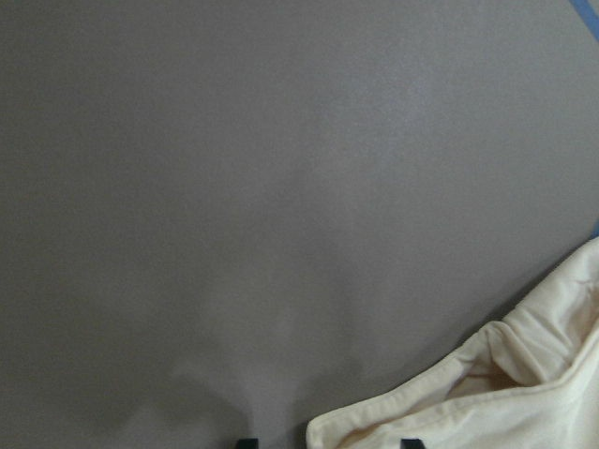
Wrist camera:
Please report how much more distance separates the camera from the point at <540, 387> than from the point at <86, 140>. I need it in cm. Digits only.
Answer:
5.4
Please report how much more distance separates the camera from the point at <244, 353> than from the point at <15, 276>. I need it in cm. Digits only.
Answer:
2.9
Please report how much more distance separates the camera from the point at <324, 376> than from the point at <157, 312>. I need it in cm. Digits only.
Answer:
2.6
Tell me the distance between the camera and the point at <67, 265>. I need it in cm. Digits only.
Answer:
12.7
